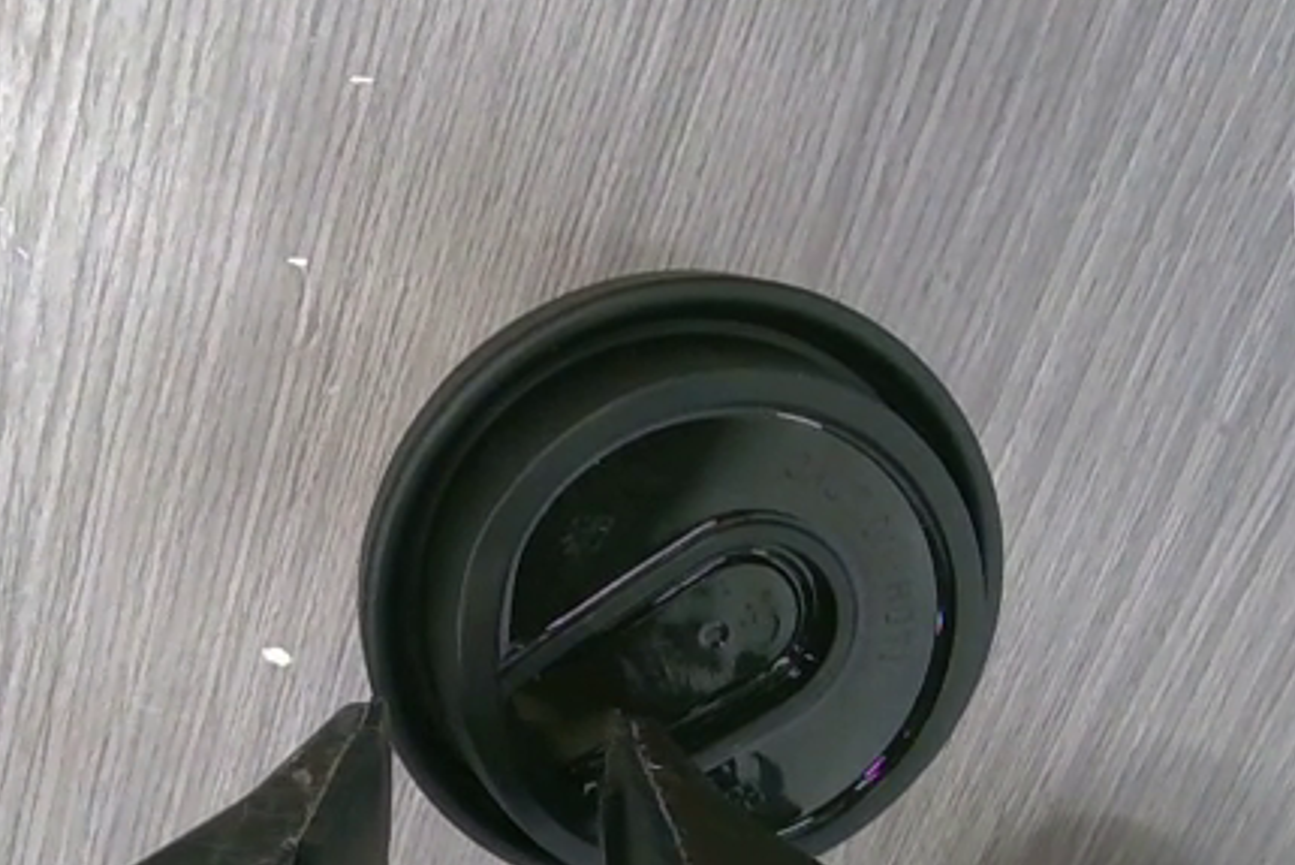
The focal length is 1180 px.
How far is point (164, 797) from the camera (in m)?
0.26
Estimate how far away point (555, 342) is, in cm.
14.3
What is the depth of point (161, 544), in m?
0.24
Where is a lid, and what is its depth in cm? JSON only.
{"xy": [688, 507], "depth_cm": 14.1}
